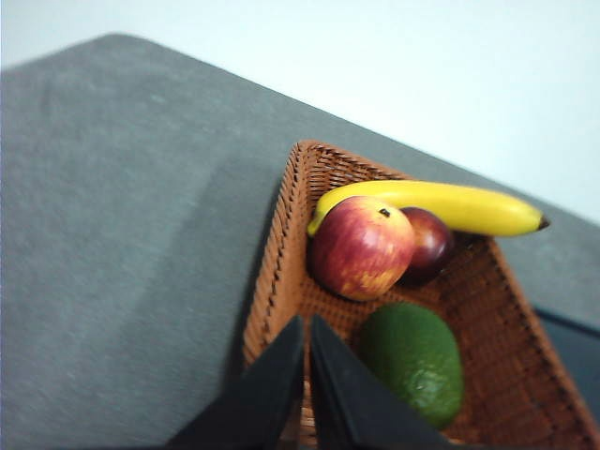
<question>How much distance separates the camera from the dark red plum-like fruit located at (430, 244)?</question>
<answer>about 33.9 centimetres</answer>
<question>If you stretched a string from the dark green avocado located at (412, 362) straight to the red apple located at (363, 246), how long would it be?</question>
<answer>about 8.8 centimetres</answer>
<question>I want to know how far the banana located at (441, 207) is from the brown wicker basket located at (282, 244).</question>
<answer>about 19.1 centimetres</answer>
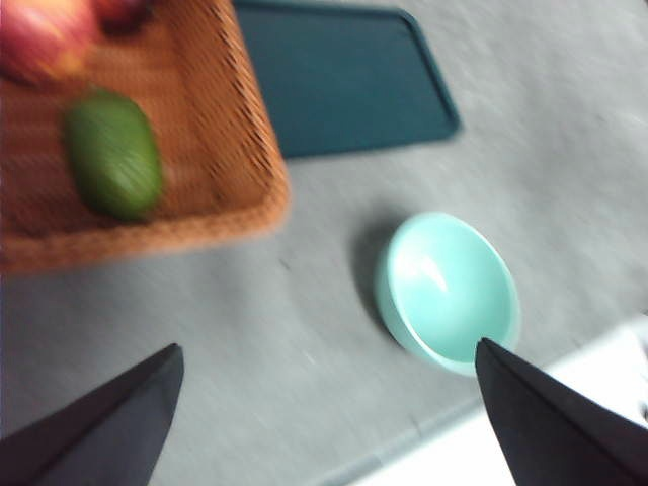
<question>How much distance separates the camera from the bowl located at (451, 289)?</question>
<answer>about 41.4 centimetres</answer>
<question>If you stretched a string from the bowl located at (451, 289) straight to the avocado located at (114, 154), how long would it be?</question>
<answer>about 29.1 centimetres</answer>
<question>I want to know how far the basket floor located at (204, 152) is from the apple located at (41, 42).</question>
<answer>about 12.1 centimetres</answer>
